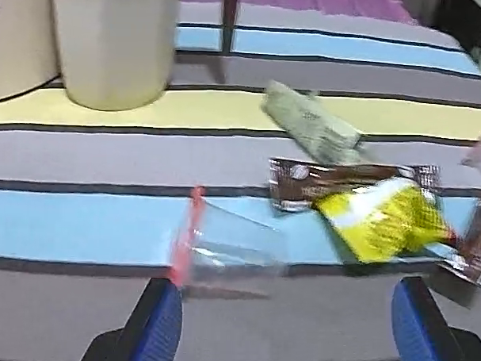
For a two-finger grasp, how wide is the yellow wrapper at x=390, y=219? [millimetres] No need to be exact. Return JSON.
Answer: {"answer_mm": 46}
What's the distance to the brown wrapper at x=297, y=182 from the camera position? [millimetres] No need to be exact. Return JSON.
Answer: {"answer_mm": 240}
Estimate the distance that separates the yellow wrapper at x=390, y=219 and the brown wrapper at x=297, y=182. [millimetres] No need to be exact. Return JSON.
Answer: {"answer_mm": 51}
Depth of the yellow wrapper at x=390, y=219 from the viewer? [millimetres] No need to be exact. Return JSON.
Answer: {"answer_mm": 214}
